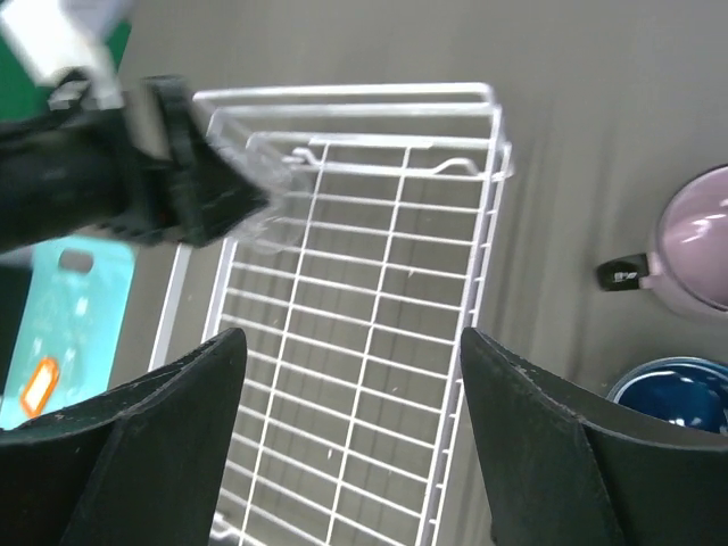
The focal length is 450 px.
From the viewpoint of this photo, the mauve-pink mug at <694, 256> is 322 millimetres away.
Along the tool axis, the rack at <341, 91> sits beyond the tool tip by 218 millimetres.
To line the gripper up with the rack at <341, 91>, it needs to move 11 millimetres left.
The mauve-pink mug at <694, 256> is positioned to the gripper's right.
